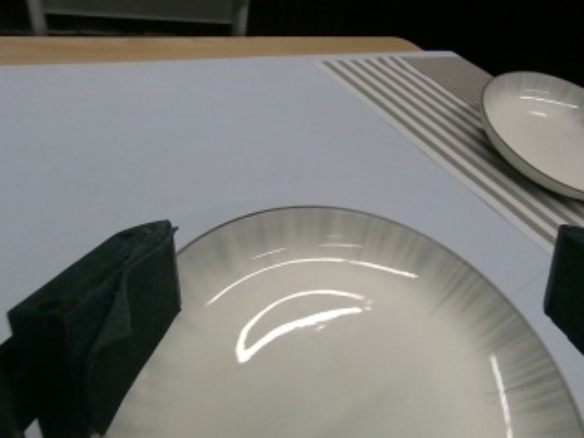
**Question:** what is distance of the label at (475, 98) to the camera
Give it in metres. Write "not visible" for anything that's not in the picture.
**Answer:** not visible

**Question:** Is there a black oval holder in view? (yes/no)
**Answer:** no

